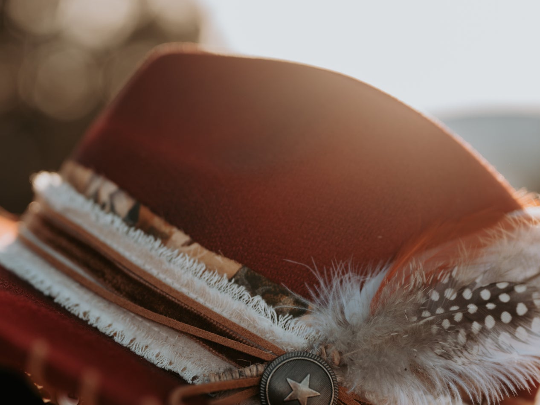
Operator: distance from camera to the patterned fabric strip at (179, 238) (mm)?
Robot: approx. 305 mm
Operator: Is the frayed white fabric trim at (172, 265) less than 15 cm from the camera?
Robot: no
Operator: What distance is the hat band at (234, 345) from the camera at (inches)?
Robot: approx. 11.2 in
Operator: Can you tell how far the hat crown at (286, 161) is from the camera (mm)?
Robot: approx. 303 mm
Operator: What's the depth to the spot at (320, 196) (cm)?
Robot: approx. 29.8 cm
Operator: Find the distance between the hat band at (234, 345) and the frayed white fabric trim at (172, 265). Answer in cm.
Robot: approx. 4.5 cm
